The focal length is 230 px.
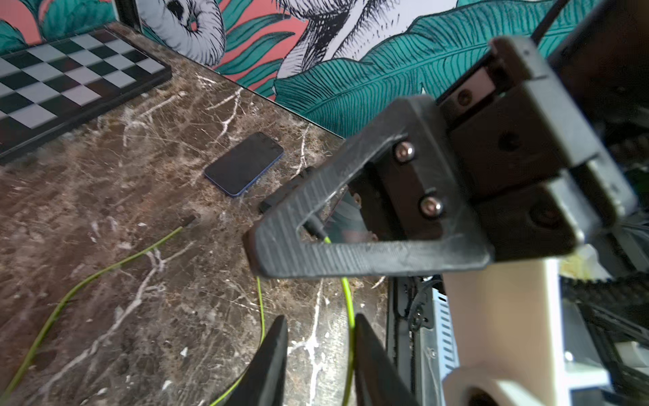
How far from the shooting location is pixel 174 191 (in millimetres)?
350

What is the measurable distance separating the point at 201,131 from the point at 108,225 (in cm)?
20.9

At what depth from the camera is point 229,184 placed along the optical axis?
0.382 m

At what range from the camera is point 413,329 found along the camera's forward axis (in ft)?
1.193

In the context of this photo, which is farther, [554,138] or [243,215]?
[243,215]

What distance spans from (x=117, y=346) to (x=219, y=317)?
9.9 centimetres

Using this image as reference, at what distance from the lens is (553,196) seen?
2.39 inches

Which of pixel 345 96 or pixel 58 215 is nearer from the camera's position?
pixel 58 215

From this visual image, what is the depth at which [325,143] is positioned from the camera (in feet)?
1.756

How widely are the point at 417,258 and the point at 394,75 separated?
52.3 cm

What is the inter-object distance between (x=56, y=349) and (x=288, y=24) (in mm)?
586

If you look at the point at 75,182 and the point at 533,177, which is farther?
the point at 75,182

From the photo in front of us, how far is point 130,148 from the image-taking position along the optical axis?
36.2 cm

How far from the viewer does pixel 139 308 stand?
263 millimetres

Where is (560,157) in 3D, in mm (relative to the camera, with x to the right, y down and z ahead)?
(66, -10, 62)

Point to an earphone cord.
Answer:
[349,305]

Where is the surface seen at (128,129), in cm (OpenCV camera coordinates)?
(-31.6, -10.4, 37.8)

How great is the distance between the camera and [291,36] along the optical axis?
0.501m
